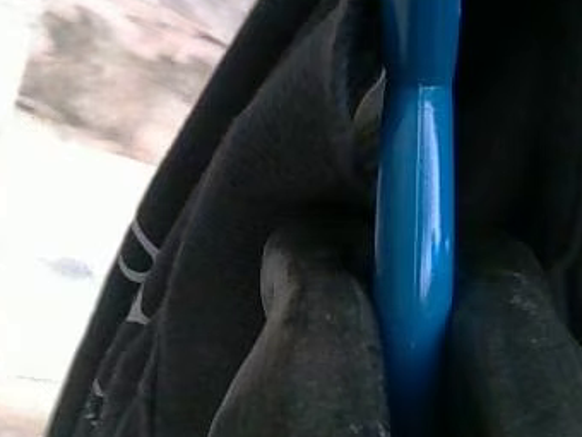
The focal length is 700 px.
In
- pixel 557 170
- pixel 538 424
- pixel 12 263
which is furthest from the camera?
pixel 12 263

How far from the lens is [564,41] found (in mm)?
83

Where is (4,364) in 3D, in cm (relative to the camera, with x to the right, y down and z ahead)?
(-33.2, 16.9, 83.1)

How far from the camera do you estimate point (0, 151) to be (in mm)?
985

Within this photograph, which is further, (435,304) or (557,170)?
(557,170)

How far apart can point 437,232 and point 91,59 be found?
1.122 meters

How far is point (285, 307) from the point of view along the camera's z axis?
0.071m

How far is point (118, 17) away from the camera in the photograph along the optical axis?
3.876 feet

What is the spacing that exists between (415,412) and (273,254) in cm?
2.7

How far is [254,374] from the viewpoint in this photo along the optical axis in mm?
65

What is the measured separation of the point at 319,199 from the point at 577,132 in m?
0.036

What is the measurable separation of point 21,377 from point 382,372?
84.4 cm

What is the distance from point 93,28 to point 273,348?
1.177m

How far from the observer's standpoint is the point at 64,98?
41.71 inches

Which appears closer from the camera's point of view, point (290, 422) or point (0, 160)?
point (290, 422)

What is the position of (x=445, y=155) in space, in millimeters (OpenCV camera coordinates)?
(17, -7, 75)

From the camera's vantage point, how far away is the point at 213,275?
113mm

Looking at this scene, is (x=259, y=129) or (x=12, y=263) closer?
(x=259, y=129)

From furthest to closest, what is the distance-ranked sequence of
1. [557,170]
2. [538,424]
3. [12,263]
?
[12,263] > [557,170] > [538,424]

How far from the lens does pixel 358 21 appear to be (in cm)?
7.8

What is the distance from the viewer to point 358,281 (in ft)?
0.243

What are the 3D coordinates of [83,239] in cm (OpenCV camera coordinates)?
(-27.4, 2.7, 93.9)
